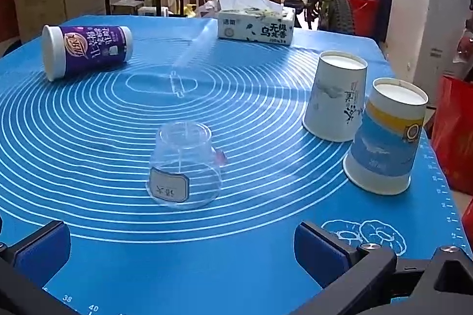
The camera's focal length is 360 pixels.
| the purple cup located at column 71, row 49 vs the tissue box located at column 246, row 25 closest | purple cup |
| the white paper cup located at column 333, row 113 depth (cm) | 35.1 |
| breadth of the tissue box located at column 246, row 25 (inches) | 2.3 |
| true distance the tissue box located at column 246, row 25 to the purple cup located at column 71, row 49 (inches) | 12.4 |
